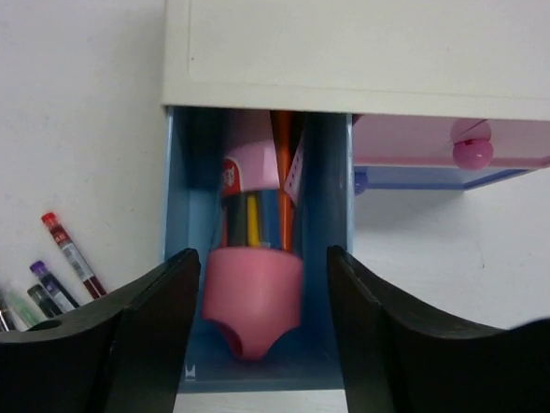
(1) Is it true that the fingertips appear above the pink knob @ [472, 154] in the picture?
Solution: no
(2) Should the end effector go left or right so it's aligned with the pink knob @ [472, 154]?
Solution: right
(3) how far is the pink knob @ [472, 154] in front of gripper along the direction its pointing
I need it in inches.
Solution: about 2.5 inches
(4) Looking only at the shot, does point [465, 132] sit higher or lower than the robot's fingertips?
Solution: higher
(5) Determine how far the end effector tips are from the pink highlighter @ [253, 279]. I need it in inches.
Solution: about 0.5 inches
